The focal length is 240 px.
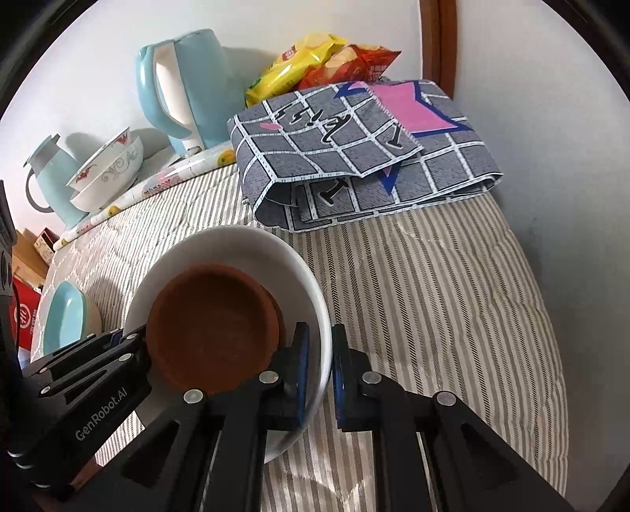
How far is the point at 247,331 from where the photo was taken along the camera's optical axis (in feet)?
0.389

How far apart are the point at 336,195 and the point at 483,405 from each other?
0.705ft

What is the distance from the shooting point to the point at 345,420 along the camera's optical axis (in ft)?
0.209

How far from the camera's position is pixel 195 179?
0.982ft

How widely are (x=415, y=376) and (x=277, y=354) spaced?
105 mm

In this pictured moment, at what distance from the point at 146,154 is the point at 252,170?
1.488 feet

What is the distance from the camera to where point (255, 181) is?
177 millimetres

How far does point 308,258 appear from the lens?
20.3 cm

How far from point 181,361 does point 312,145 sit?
0.694 ft

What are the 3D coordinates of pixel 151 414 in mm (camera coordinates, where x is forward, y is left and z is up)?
(91, 93, -80)

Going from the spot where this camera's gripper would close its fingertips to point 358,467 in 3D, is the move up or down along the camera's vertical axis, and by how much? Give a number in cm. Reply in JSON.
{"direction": "down", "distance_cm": 9.5}

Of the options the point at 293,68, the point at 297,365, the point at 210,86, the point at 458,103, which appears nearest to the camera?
the point at 297,365

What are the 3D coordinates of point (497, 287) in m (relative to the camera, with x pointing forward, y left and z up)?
(0.165, -0.149, -0.016)

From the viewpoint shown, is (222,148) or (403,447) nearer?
(403,447)

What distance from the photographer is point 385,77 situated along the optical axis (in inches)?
14.40

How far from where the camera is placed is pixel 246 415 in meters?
0.060

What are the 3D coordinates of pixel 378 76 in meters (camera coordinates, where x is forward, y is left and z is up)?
(0.262, -0.083, 0.276)

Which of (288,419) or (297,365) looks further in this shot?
(297,365)

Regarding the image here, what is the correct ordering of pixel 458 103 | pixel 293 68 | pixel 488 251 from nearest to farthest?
pixel 488 251 → pixel 293 68 → pixel 458 103

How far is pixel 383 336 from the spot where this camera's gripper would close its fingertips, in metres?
0.056

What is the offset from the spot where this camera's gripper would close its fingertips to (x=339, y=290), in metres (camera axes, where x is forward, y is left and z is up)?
(0.056, -0.014, 0.020)

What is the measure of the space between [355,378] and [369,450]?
94 mm

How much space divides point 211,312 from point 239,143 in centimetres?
17.4

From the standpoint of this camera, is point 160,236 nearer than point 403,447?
No

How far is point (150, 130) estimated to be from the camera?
1.208 ft

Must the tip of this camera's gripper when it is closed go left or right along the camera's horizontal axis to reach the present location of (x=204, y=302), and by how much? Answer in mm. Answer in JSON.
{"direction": "left", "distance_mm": 63}

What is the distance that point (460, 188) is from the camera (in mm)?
190
